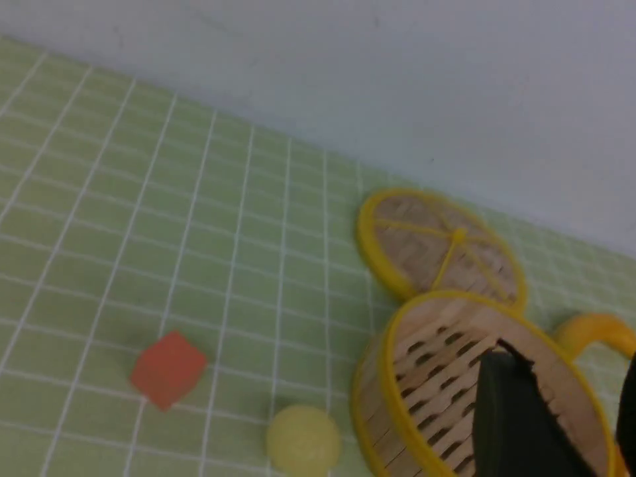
Pixel (x=309, y=72) or pixel (x=499, y=360), which one's closer?
=> Pixel (x=499, y=360)
How far does pixel (x=113, y=44) lie from the point of view of this shot (centimetres)?
=> 66.9 cm
Determine the additional camera distance of pixel (x=592, y=99) over pixel (x=53, y=126). Use centimetres.
=> 11.7 cm
is pixel (x=167, y=273) behind pixel (x=597, y=313) depth-wise
=> No
Quick check: how far is pixel (x=597, y=313) from pixel (x=113, y=44) (centimetres)?
=> 62.6 cm
